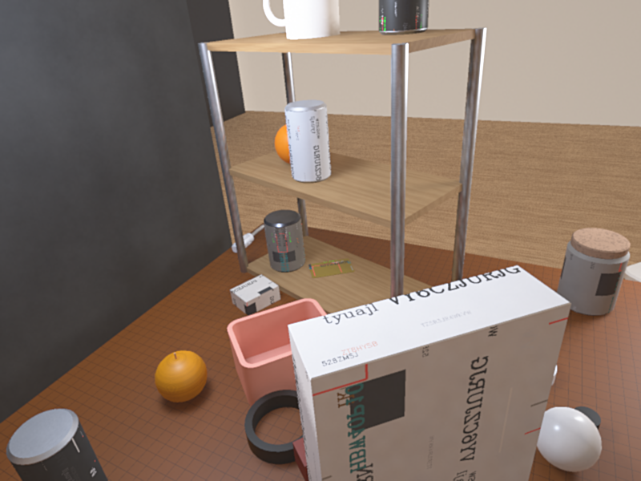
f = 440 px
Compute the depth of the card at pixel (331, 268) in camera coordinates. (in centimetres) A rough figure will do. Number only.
90
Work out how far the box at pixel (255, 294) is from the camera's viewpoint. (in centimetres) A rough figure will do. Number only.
80
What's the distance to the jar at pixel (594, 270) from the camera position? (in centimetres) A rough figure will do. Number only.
69
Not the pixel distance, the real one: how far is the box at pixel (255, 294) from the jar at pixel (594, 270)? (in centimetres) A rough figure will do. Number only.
56
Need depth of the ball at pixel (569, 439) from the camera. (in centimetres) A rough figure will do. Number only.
47
